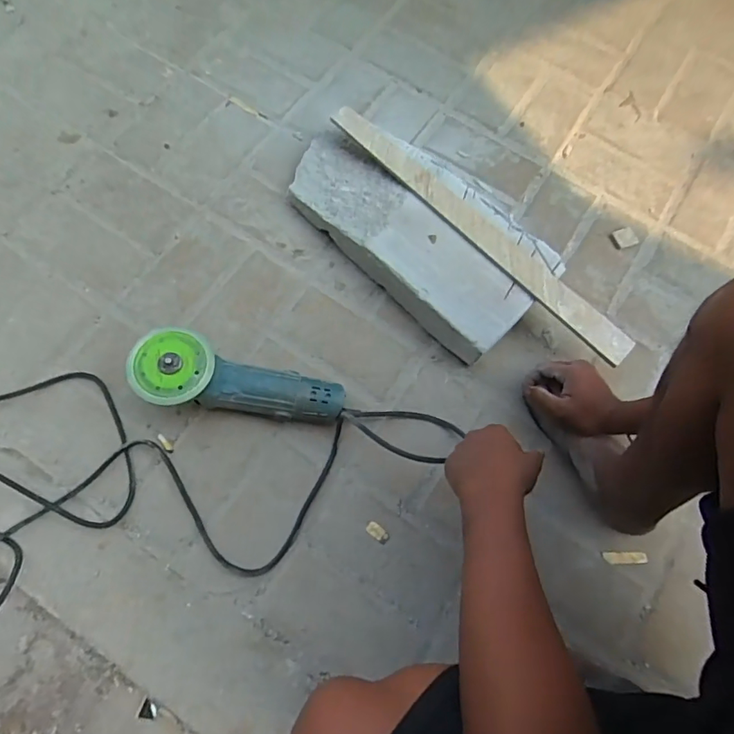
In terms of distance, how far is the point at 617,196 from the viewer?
855 millimetres

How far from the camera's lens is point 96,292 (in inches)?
29.58

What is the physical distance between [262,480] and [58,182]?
59.9cm

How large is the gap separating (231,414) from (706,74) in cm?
105.2

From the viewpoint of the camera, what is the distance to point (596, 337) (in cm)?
67.9

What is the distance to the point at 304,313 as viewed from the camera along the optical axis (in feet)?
2.51

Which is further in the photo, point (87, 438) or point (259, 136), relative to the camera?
point (259, 136)

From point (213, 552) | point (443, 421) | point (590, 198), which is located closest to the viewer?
point (213, 552)

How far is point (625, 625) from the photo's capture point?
0.65 meters

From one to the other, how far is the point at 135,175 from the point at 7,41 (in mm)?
433

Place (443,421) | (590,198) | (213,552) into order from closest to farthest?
(213,552)
(443,421)
(590,198)

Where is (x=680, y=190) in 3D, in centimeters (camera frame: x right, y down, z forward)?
(54.2, -30.5, 86.4)

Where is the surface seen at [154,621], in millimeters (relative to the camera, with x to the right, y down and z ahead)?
(-261, 313, 607)

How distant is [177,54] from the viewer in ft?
2.98

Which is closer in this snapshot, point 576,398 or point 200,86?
point 576,398

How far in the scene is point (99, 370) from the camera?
27.92 inches

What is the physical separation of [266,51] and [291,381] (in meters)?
0.65

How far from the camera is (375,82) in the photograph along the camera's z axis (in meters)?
0.87

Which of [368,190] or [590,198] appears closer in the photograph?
[368,190]

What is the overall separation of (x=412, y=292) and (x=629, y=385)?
1.200 ft

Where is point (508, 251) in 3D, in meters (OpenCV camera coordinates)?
(0.204, -0.166, 0.716)

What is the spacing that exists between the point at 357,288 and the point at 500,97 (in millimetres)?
463

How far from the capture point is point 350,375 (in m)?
0.73
